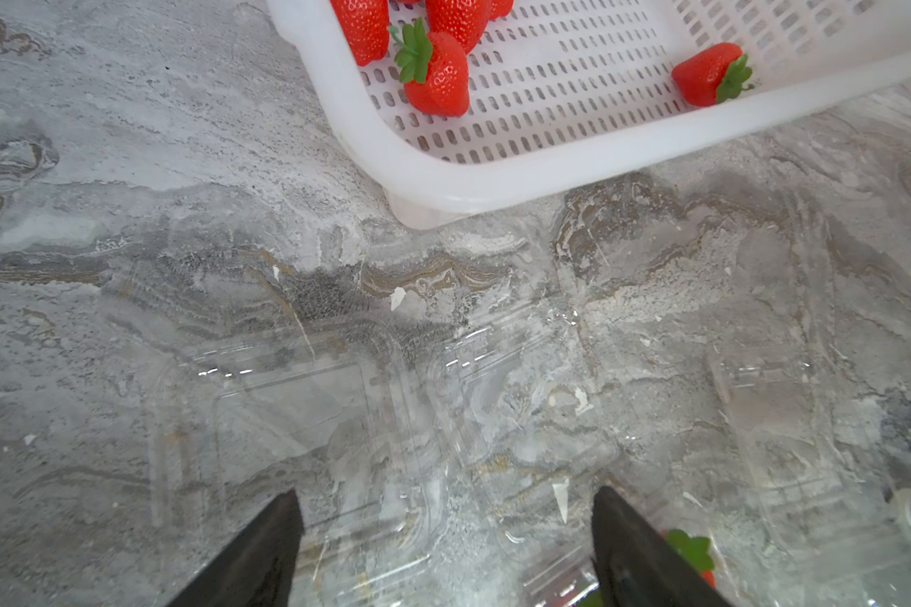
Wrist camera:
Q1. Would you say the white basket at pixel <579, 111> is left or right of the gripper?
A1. Right

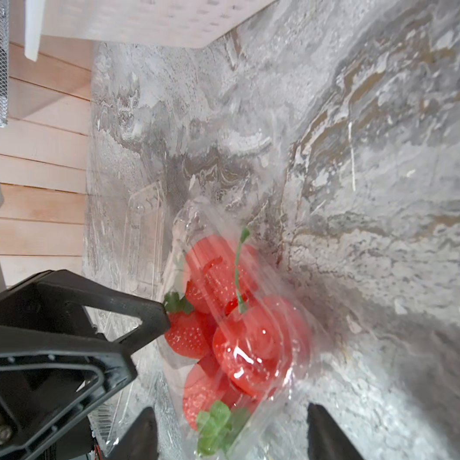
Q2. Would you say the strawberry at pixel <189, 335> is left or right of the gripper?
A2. Left

